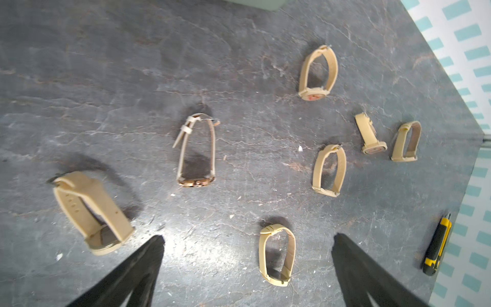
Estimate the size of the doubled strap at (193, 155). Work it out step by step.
Actual span: about 7.1 cm
Opposite edges: (193, 114), (193, 186)
Span in the image = 186 - 114 = 72 px
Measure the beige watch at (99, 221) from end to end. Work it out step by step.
Actual span: about 7.1 cm
Opposite edges: (67, 174), (118, 248)
Span in the image = sqrt((118 - 67)^2 + (248 - 174)^2) = 90 px
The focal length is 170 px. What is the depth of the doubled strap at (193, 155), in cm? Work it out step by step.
Depth = focal length * actual span / span in the image = 170 * 7.1 / 72 = 16.8 cm
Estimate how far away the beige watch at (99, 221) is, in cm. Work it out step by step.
Depth = focal length * actual span / span in the image = 170 * 7.1 / 90 = 13.4 cm
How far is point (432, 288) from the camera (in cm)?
57.8
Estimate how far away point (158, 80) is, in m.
0.144
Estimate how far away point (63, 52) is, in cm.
10.9
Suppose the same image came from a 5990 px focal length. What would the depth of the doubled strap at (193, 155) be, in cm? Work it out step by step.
Depth = focal length * actual span / span in the image = 5990 * 7.1 / 72 = 590.7 cm
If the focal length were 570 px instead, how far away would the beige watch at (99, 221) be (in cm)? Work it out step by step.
Depth = focal length * actual span / span in the image = 570 * 7.1 / 90 = 45.0 cm
